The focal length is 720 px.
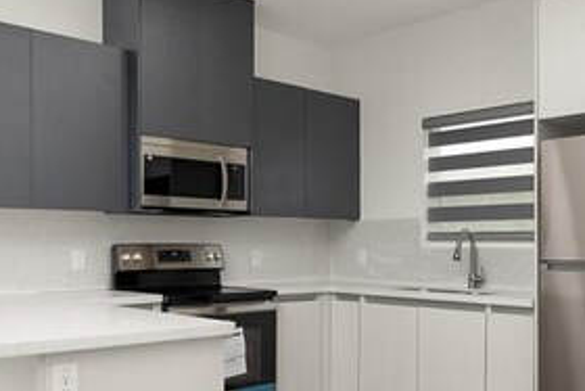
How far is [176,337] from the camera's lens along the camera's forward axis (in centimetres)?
220

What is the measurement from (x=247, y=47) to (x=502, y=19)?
1519 mm

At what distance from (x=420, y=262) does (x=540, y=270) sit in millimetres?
1478

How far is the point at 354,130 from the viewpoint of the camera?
5116 millimetres

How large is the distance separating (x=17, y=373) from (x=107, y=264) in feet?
6.68

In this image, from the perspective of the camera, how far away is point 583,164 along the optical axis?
10.1ft

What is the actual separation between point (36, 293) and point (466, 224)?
2.53 metres

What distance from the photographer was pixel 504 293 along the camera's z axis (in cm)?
403

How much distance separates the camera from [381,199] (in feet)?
16.4

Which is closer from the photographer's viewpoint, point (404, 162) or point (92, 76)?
point (92, 76)

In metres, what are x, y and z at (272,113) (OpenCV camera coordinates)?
(-0.12, -0.50, 4.60)

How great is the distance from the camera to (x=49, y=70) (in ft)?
11.8

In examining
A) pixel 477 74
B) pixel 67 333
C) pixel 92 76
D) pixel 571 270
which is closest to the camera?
pixel 67 333

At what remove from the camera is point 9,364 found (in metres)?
2.17

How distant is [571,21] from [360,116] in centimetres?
204

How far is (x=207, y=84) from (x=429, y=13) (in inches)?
60.4

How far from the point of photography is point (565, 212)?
315 centimetres

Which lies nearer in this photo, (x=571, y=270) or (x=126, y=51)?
(x=571, y=270)

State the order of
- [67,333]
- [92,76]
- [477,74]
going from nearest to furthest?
[67,333] → [92,76] → [477,74]

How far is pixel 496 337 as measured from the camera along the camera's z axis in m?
3.67

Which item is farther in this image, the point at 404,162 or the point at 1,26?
the point at 404,162

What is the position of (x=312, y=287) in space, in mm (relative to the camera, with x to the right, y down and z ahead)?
(134, 603, 4674)

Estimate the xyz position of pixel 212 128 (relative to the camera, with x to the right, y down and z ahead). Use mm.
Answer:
(-442, -365, 4121)
